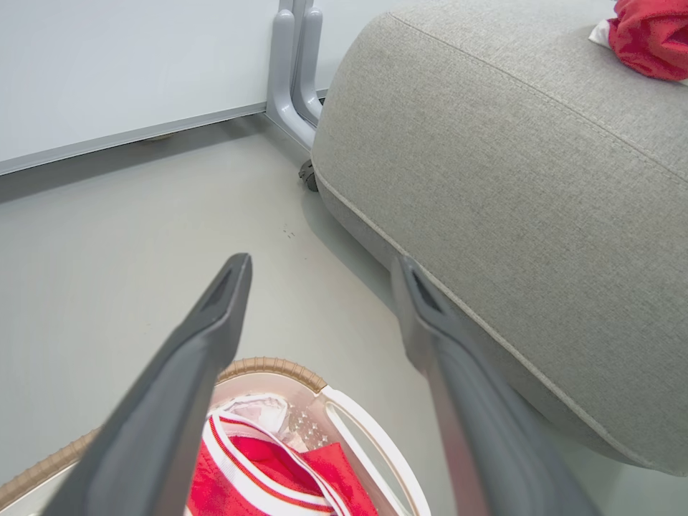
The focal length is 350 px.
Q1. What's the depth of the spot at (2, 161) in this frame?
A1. Roughly 40.4 cm

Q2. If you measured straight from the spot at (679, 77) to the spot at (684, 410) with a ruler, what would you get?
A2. Roughly 28.4 cm

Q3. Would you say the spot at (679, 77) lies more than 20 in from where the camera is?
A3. No

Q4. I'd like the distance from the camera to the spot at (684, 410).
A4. Roughly 30.1 cm

